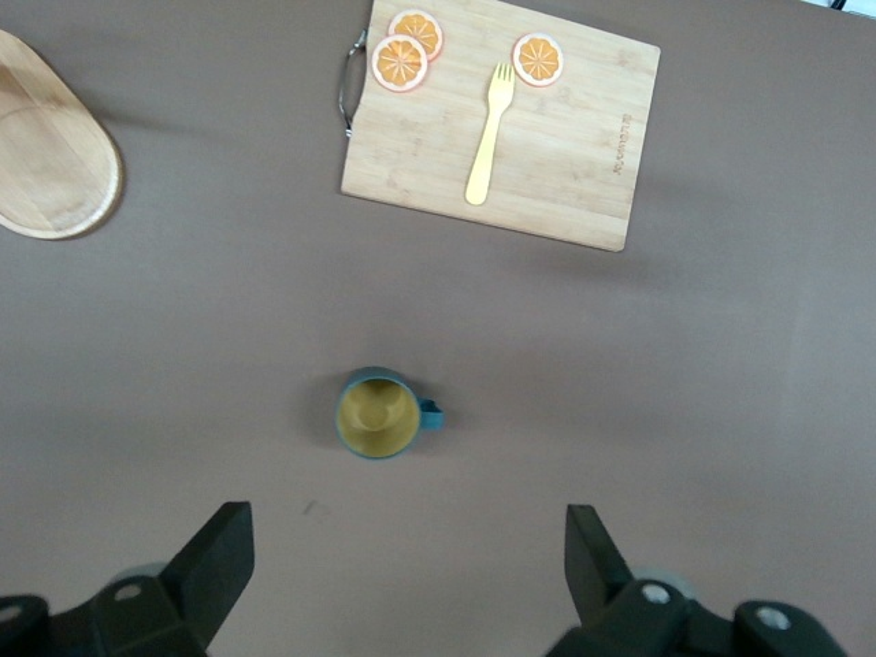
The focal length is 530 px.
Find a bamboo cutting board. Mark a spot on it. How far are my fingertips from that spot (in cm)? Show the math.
Where the fingertips would meet: at (408, 535), depth ≈ 16.4 cm
Bamboo cutting board: at (548, 151), depth ≈ 59.6 cm
Ahead = object depth - fingertip depth = 59.6 - 16.4 = 43.2 cm
Right of the fingertips ≈ 13.0 cm
Down from the fingertips ≈ -26.9 cm
Total distance = sqrt(ahead^2 + right^2 + down^2) = sqrt(43.2^2 + 13.0^2 + (-26.9)^2) = 52.5 cm
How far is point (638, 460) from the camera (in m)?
0.657
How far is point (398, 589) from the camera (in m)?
0.619
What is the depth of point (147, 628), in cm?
9.6
